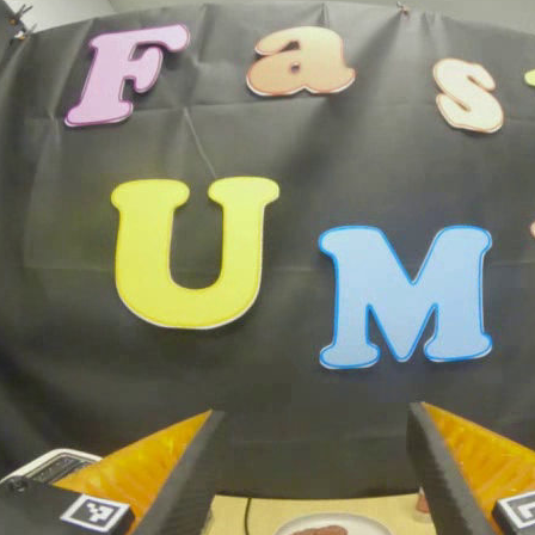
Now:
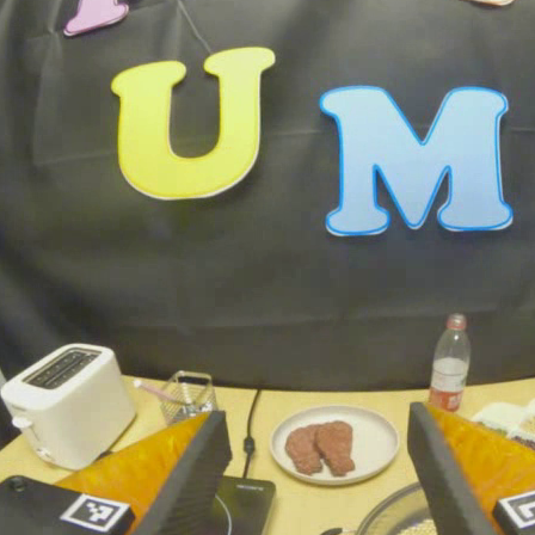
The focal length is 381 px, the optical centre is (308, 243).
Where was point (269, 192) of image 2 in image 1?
[266, 325]
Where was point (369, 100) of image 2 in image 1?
[365, 241]
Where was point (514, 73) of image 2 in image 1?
[498, 204]
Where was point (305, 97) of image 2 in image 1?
[304, 229]
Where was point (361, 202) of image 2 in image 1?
[354, 338]
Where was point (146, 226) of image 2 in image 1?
[140, 346]
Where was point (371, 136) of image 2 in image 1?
[366, 276]
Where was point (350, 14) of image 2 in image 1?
[351, 145]
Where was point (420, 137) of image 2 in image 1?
[411, 277]
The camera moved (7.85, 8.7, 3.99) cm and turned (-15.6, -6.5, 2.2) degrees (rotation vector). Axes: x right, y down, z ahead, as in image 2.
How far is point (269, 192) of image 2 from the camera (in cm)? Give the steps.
Same point in image 1: (266, 325)
Lens distortion: too large to triangulate
Depth by eye: about 68.1 cm
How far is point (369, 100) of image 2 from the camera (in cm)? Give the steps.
Same point in image 1: (365, 241)
Lens distortion: too large to triangulate
Depth by eye: about 64.1 cm
